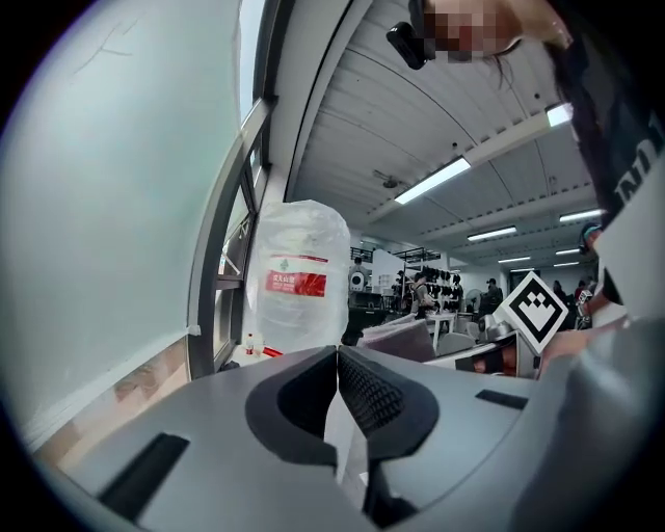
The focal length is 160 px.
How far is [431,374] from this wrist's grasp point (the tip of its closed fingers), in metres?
0.06

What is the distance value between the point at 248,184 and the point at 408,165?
6.715 ft

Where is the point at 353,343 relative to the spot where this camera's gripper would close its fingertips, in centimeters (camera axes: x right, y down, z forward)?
(22.6, 83.2, 162.1)

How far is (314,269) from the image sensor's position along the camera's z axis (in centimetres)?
39.1

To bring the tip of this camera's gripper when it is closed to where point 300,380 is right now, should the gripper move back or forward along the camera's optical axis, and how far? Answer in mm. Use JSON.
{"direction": "back", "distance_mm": 41}

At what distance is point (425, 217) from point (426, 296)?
6.029 ft

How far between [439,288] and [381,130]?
369.6cm

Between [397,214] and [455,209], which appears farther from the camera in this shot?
[397,214]

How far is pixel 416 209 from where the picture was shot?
2.90 m

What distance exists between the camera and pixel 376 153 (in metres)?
1.76

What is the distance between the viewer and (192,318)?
24.26 inches

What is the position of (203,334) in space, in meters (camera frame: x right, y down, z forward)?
(-0.675, 0.342, 0.639)

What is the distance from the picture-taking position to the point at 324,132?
5.039 ft

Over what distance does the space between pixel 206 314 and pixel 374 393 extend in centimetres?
91.7

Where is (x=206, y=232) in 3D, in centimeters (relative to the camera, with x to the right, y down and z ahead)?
(-66.6, -18.7, 68.0)

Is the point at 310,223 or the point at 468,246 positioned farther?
the point at 468,246

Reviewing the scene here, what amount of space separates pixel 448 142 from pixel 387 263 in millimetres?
3047

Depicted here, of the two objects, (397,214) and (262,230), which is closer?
(262,230)

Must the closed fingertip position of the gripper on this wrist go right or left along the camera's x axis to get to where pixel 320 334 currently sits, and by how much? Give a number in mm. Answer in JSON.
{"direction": "left", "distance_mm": 43}

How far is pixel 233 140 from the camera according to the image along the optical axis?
723mm

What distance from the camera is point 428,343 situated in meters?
0.17

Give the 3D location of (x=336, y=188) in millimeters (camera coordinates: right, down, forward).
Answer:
(43, -1448, 2679)

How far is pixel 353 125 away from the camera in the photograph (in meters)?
1.40

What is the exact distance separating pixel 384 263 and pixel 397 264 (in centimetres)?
33.3

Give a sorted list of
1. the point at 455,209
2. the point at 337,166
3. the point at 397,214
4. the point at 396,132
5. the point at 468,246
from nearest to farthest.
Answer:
the point at 396,132
the point at 337,166
the point at 455,209
the point at 397,214
the point at 468,246

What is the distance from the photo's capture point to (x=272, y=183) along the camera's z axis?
1.80m

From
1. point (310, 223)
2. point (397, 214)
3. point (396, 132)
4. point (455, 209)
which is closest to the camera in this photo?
point (310, 223)
